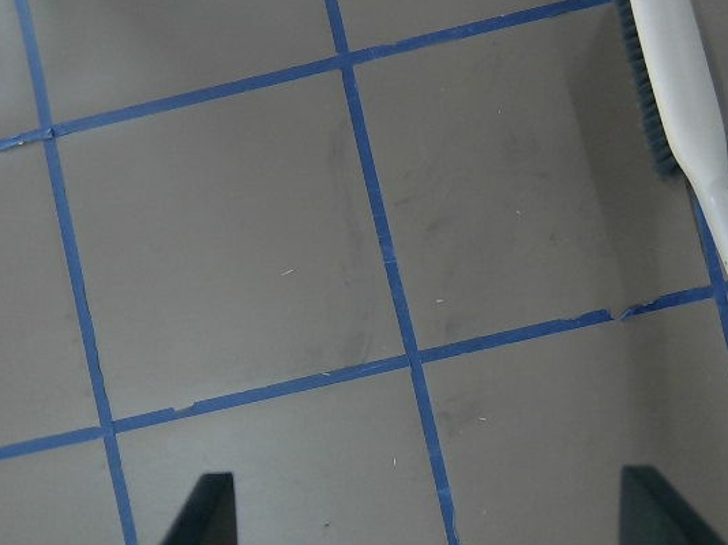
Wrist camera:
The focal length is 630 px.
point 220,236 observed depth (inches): 19.5
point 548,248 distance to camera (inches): 18.9
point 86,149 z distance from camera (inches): 19.7
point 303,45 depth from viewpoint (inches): 19.3
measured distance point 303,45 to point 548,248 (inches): 9.7
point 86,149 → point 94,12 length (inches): 4.3
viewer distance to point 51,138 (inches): 19.8
